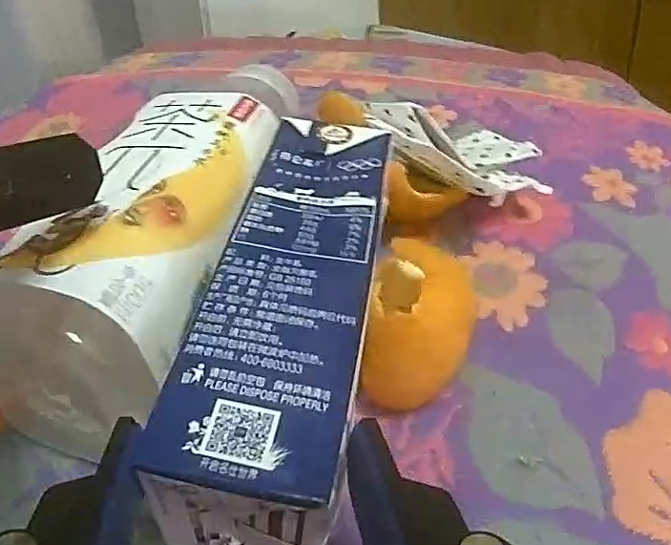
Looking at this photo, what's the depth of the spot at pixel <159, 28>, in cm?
Around 80.7 cm.
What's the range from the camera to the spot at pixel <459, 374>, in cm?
Around 18.3 cm.
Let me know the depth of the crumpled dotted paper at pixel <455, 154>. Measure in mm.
Around 203 mm.
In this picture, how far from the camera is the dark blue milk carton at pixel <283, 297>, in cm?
Around 13.1 cm.
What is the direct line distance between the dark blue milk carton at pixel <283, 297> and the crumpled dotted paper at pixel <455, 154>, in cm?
Around 10.2 cm.
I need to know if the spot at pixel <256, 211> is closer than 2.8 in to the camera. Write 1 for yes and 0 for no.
0
